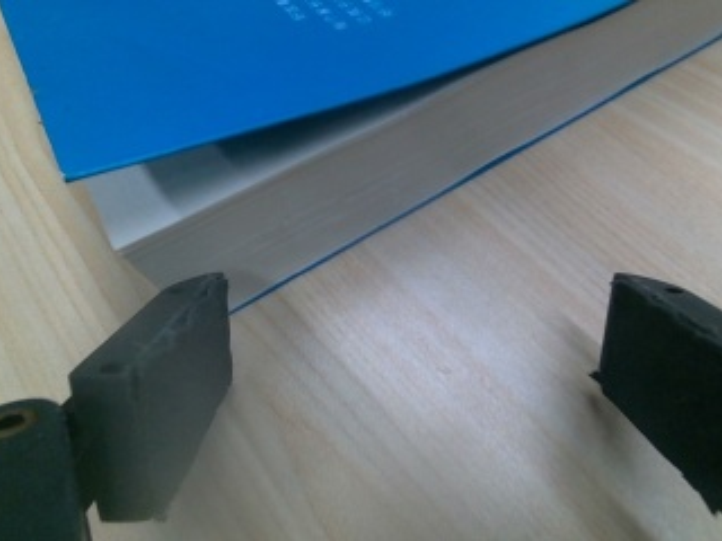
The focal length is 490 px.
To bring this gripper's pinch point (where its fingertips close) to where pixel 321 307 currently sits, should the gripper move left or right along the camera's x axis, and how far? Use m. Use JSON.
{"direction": "left", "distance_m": 0.020}

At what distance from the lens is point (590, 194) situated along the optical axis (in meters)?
0.126

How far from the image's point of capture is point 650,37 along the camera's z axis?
5.02 inches

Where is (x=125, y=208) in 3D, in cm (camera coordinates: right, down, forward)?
(-4.1, -1.1, 8.6)

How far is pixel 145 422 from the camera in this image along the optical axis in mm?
62

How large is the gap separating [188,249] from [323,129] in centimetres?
3.4

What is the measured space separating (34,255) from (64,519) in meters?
0.099

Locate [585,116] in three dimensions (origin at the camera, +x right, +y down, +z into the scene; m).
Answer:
(0.065, -0.044, 0.139)

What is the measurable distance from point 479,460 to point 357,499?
0.025m

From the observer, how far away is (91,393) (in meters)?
0.060

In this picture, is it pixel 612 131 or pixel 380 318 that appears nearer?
pixel 380 318

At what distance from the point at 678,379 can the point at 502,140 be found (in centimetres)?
7.5

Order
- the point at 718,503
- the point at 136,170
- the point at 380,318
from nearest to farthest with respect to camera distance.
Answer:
the point at 718,503, the point at 136,170, the point at 380,318

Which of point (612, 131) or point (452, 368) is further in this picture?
point (612, 131)

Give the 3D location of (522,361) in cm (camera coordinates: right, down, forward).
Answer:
(3.6, 2.0, 10.7)

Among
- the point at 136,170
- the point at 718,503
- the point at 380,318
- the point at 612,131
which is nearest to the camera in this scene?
the point at 718,503

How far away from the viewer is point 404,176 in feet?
0.372

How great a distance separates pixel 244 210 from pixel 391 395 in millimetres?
49

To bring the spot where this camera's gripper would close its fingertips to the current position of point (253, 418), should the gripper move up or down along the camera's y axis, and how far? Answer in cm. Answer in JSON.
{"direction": "down", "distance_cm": 2.5}

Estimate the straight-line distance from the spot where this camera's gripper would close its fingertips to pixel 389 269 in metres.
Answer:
0.010

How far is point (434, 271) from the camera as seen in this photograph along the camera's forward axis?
0.386 feet

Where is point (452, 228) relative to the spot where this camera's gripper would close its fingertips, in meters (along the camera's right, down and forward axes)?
(0.012, -0.017, 0.011)

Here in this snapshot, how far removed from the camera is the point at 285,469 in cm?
9.8

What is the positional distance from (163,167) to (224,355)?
0.036m

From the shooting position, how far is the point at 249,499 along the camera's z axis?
0.315ft

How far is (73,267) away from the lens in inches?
4.79
